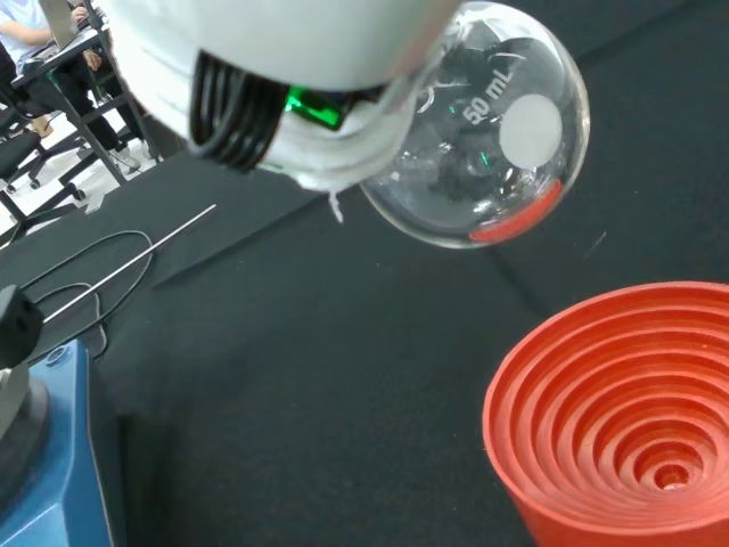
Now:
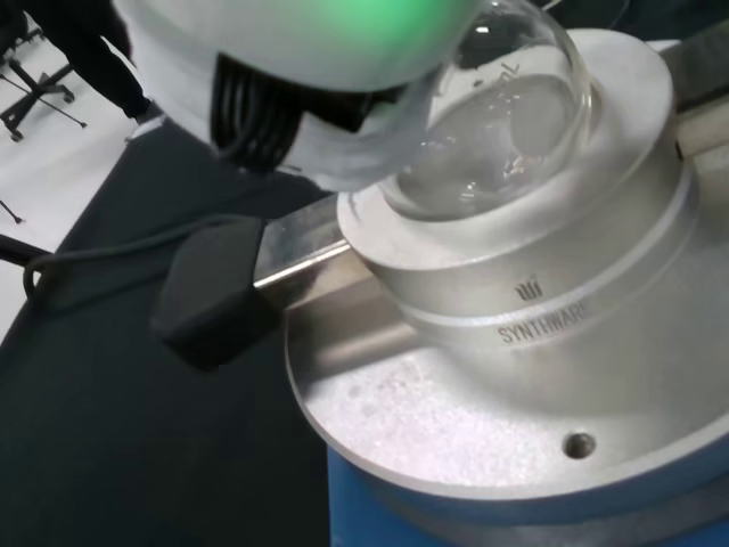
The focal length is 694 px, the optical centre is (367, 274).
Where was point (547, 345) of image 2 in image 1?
out of view
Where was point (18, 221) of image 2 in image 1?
out of view
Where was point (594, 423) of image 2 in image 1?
out of view
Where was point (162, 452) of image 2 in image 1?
out of view
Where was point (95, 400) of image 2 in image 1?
out of view
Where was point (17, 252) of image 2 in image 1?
out of view
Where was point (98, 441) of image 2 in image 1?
out of view
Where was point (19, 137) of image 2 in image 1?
out of view
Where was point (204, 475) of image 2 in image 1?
out of view
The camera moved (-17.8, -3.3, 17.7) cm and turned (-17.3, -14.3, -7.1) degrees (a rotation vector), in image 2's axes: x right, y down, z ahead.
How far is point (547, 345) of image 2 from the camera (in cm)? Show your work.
Match in image 1: out of view, so can't triangulate
Estimated depth: about 14.5 cm
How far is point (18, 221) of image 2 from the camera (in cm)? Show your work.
Match in image 1: out of view, so can't triangulate
Estimated depth: about 298.5 cm
